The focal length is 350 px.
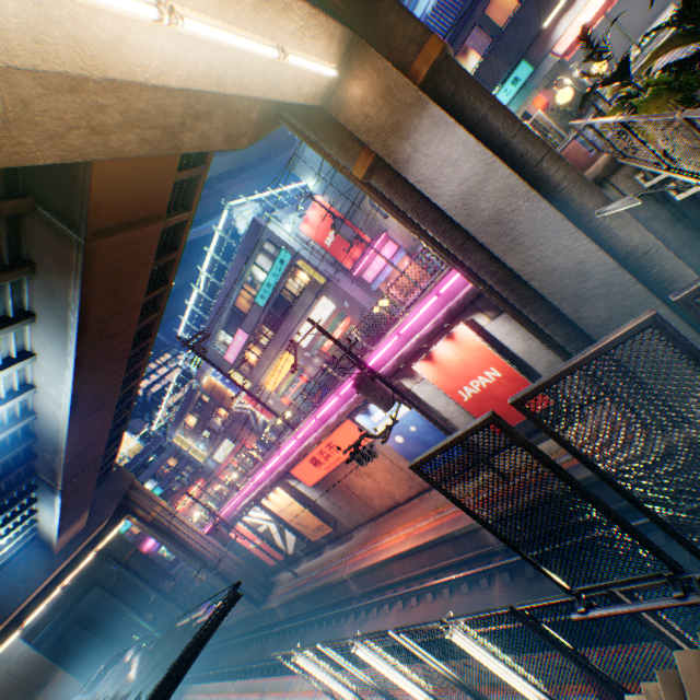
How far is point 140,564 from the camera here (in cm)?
3541

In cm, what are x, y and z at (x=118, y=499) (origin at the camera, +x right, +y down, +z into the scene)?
(-1697, 1095, 2567)

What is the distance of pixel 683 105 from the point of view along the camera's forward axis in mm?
4988

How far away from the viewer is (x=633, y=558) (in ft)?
31.0

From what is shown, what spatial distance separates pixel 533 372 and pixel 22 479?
21390 mm

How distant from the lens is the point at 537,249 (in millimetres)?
8281

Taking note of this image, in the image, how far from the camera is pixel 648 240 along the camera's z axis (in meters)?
7.85

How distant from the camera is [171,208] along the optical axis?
11547mm

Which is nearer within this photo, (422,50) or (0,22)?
(0,22)

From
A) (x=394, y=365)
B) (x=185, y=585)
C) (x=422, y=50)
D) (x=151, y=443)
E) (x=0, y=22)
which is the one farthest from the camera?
(x=151, y=443)

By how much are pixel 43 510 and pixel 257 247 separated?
20458mm

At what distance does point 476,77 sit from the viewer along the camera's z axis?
16.7 metres

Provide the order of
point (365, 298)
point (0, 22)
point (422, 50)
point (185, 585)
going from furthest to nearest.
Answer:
1. point (185, 585)
2. point (365, 298)
3. point (422, 50)
4. point (0, 22)

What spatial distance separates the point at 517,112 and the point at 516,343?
1245 centimetres

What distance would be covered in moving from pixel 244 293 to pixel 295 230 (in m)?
7.56

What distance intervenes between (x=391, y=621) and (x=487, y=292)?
15.2m

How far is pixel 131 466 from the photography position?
56344mm

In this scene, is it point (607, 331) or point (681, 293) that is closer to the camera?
point (681, 293)

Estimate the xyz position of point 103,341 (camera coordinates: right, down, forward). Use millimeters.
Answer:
(-7151, -238, 10148)

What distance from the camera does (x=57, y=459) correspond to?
45.6ft

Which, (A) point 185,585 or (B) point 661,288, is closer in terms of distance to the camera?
(B) point 661,288

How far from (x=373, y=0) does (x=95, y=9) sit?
6479mm

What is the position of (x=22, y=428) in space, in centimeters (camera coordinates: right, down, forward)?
(-1168, 279, 1248)
